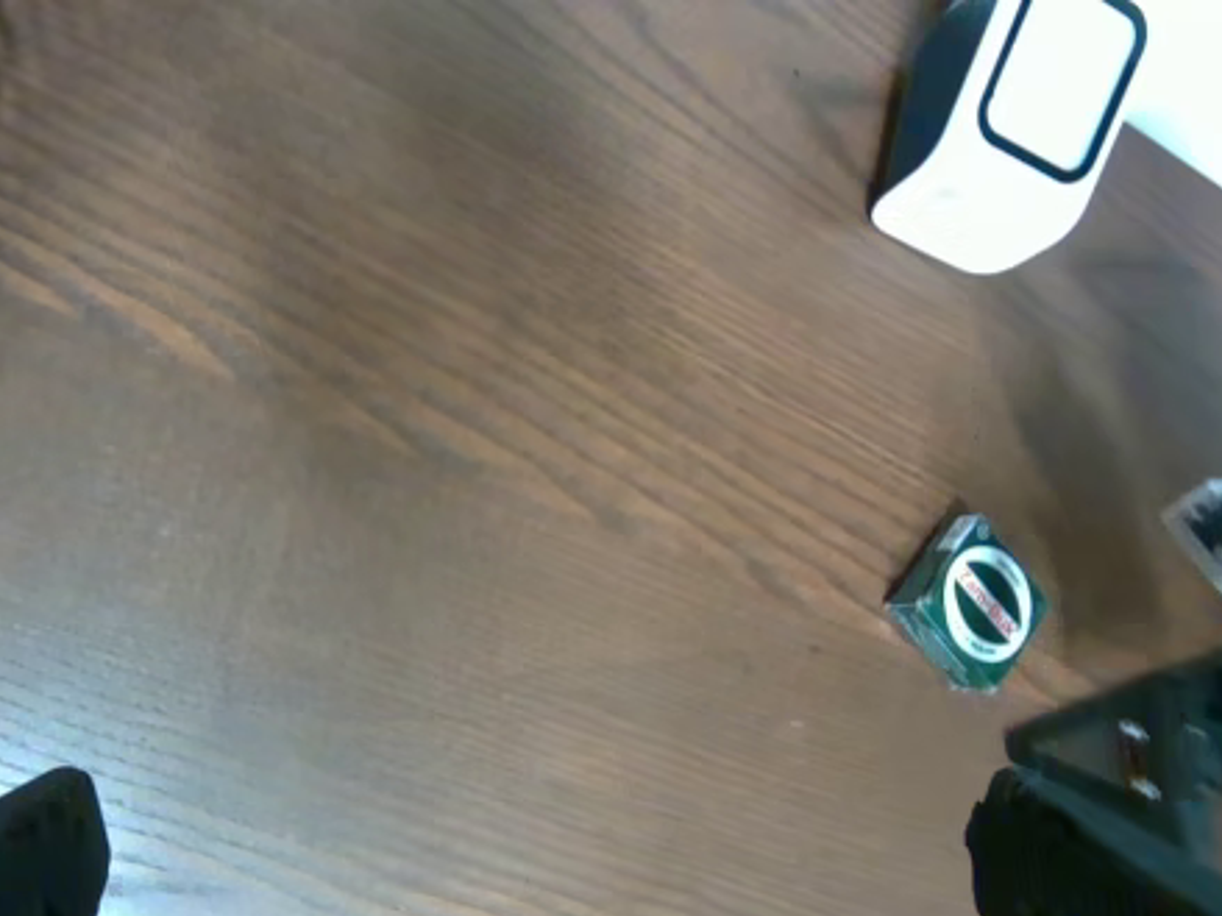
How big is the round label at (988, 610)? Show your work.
Physical span ≈ 5.5 cm
Opposite edges: (988, 547), (988, 661)
Span in the image = 661 - 547 = 114 px
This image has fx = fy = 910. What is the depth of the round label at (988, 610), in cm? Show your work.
Distance from the camera = focal length · physical span / span in the image = 910 · 5.5 / 114 = 43.9 cm
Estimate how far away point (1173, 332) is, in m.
0.537
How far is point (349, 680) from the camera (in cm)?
36.2
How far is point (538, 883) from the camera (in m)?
0.380
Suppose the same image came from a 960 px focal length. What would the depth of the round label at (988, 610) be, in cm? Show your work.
Distance from the camera = focal length · physical span / span in the image = 960 · 5.5 / 114 = 46.3 cm
